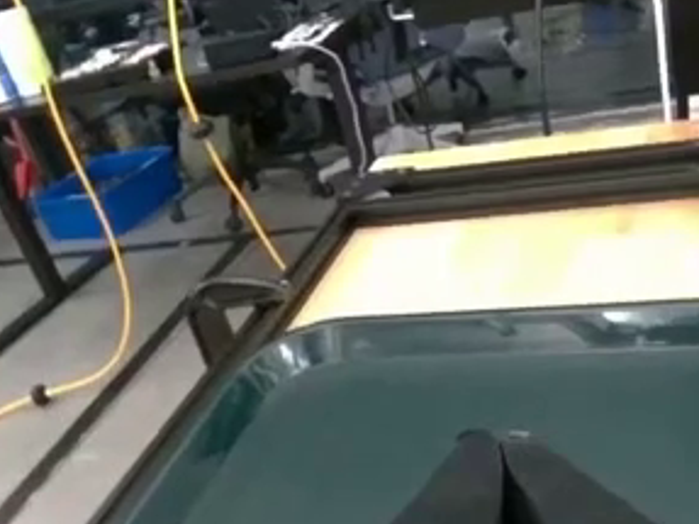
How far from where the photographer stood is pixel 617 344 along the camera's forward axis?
0.45 meters

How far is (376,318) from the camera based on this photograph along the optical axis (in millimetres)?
513

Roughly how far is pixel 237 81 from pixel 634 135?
4.729ft

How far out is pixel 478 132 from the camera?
3.42m

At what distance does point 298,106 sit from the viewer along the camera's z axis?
3.54 meters

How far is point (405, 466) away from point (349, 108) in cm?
180.7

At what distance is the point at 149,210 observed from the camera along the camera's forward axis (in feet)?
11.51

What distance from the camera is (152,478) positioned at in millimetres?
417

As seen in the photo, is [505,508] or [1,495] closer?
[505,508]

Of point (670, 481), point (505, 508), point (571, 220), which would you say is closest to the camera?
point (505, 508)

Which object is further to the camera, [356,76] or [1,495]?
[356,76]

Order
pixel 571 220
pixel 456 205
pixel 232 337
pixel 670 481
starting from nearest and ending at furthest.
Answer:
1. pixel 670 481
2. pixel 232 337
3. pixel 571 220
4. pixel 456 205

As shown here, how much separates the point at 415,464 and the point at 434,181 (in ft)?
1.20

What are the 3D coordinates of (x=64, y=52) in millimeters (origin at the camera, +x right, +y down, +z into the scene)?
(-861, -630, 2510)

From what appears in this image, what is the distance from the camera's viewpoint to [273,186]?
3.52m

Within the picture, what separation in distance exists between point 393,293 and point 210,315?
0.14 metres

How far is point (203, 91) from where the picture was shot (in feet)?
6.55

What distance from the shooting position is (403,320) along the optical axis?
50.3 centimetres

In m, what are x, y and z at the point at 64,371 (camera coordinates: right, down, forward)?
(-0.893, 0.348, 2.510)

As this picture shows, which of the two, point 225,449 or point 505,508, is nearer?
point 505,508

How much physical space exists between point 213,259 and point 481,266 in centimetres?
249.5

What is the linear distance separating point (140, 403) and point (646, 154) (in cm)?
184.2

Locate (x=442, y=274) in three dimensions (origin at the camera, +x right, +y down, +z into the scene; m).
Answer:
(0.070, 0.010, 0.591)
